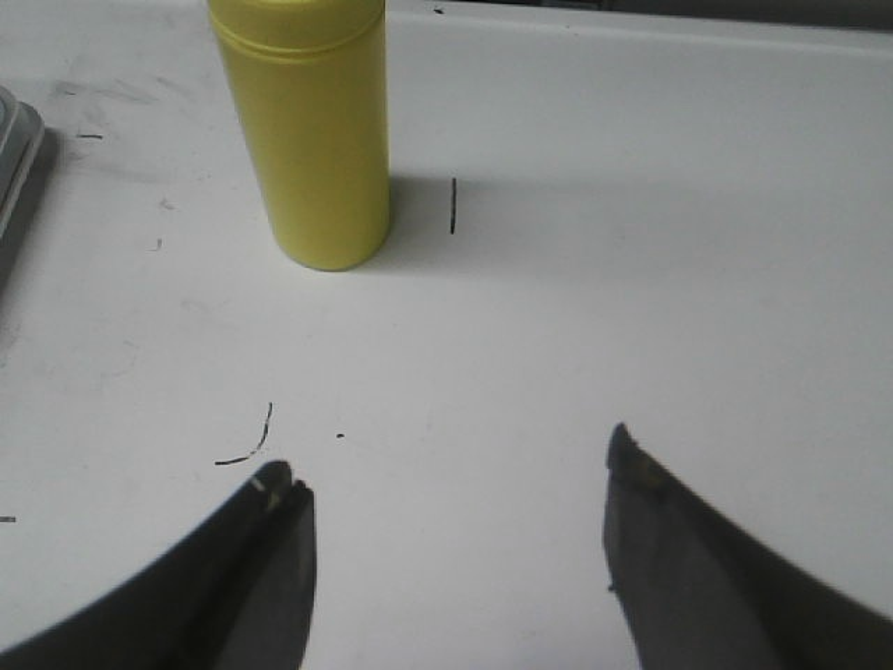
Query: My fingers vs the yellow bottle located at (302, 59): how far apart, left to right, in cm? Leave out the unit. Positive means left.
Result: 5.2
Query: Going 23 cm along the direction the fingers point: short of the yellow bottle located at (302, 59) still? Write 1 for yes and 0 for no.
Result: 0
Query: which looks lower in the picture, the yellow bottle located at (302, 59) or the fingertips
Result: the fingertips
